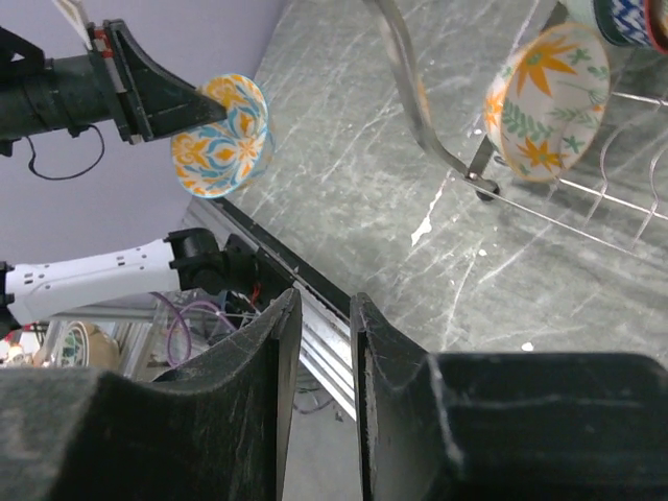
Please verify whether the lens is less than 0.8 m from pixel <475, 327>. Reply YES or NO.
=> YES
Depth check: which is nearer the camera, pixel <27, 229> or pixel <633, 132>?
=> Pixel <633, 132> is closer.
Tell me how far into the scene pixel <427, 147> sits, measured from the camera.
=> 0.351 m, roughly.
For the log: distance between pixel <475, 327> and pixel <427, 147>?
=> Estimated: 0.202 m.
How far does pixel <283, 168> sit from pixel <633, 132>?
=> Straight line: 0.493 m.
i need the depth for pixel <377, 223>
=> It's 0.547 m away.
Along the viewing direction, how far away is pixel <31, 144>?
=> 0.653 m, roughly.
